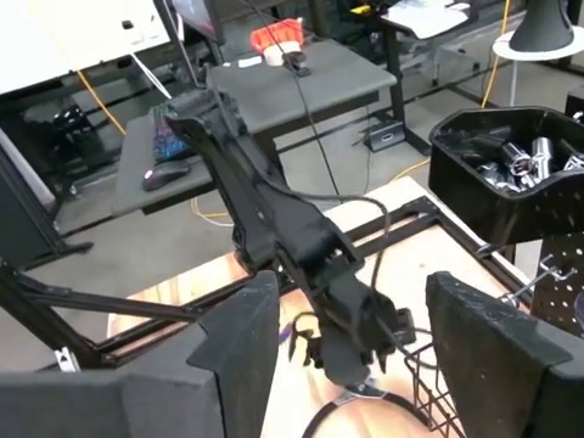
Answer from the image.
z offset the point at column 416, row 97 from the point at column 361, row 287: 2.59 meters.
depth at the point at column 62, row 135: 3.21 meters.
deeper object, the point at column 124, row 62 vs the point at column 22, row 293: The point at column 124, row 62.
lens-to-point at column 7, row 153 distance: 2.51 meters.
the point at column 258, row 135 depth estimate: 0.97 meters.
